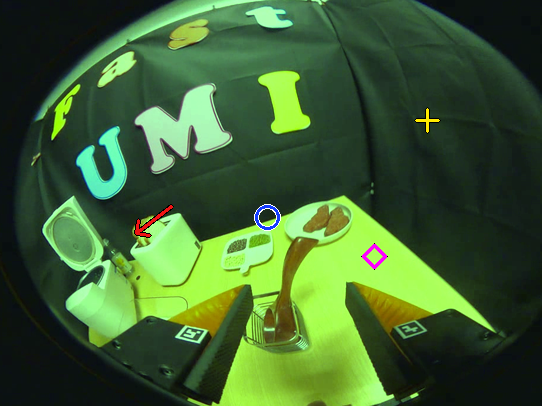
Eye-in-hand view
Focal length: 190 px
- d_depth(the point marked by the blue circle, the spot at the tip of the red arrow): 34.7 cm.
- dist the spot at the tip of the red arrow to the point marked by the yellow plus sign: 101.7 cm.
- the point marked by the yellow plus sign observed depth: 42.0 cm.
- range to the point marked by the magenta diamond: 33.1 cm.
